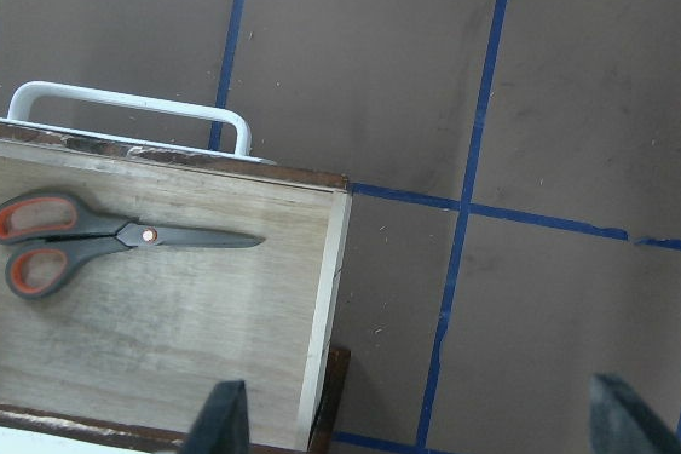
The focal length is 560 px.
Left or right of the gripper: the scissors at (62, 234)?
left
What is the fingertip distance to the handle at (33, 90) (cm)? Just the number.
35.9
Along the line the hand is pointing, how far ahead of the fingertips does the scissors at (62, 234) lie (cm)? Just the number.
24.4
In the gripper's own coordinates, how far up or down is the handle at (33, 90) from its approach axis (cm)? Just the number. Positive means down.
-10.2
